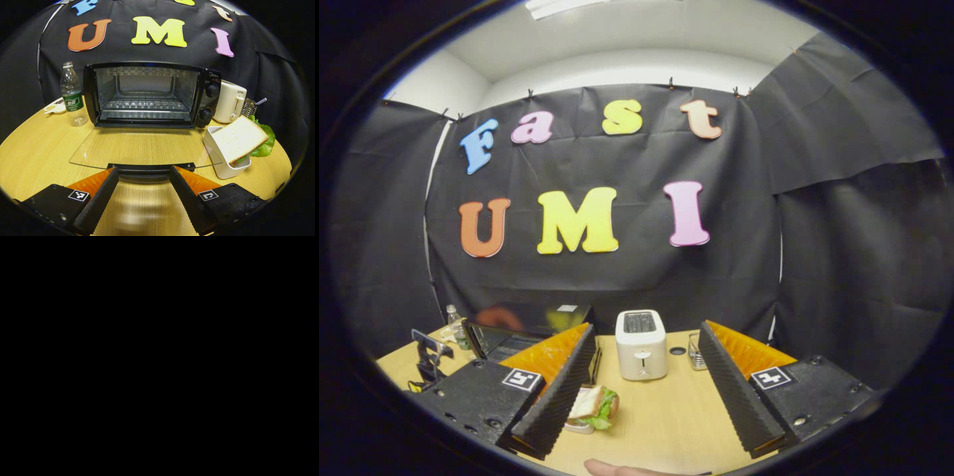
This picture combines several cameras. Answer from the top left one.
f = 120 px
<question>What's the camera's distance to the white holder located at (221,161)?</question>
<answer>Approx. 0.175 m</answer>
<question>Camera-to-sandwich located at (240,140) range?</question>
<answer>Approx. 0.196 m</answer>
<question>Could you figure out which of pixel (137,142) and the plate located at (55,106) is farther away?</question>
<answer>The plate located at (55,106)</answer>
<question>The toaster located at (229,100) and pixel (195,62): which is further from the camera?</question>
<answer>Pixel (195,62)</answer>
